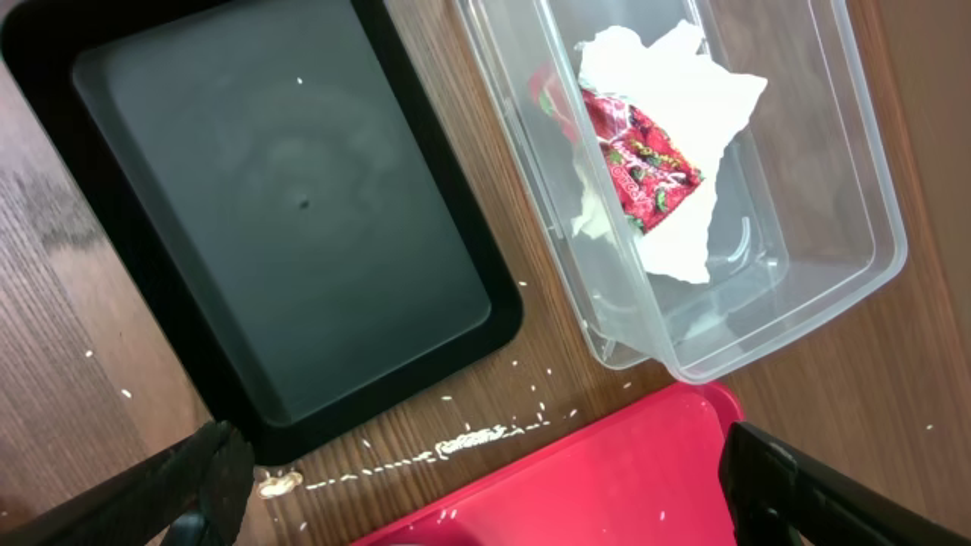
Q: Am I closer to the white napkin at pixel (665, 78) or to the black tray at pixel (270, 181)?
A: black tray
